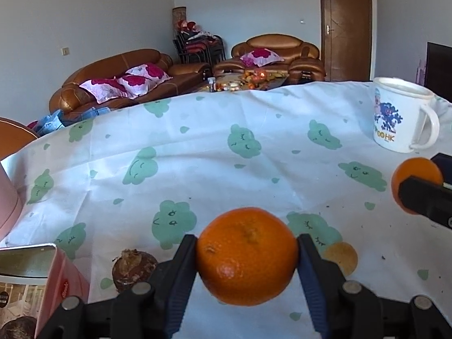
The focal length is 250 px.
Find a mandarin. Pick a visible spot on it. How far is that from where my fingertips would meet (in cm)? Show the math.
Where the fingertips would meet: pixel (246, 242), depth ≈ 13.1 cm
Mandarin: pixel (248, 255), depth ≈ 9.5 cm
Ahead = object depth - fingertip depth = 9.5 - 13.1 = -3.6 cm
Right of the fingertips ≈ 0.1 cm
Down from the fingertips ≈ -0.4 cm
Straight-line distance = √(ahead² + right² + down²) = √((-3.6)² + 0.1² + (-0.4)²) = 3.6 cm
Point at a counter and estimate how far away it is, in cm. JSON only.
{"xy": [253, 152], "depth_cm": 33.5}
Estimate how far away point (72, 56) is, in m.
2.03
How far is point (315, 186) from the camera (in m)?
0.26
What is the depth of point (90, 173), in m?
0.30
